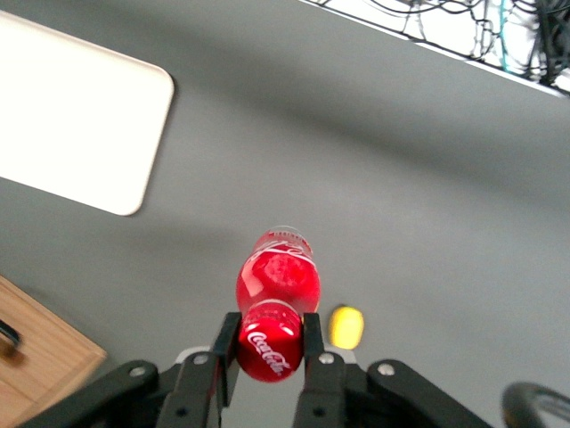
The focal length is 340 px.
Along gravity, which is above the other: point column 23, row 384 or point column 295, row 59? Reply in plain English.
Point column 23, row 384 is higher.
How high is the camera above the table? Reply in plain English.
The camera is at 61.8 cm.
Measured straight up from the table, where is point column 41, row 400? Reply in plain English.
Its height is 15.0 cm.
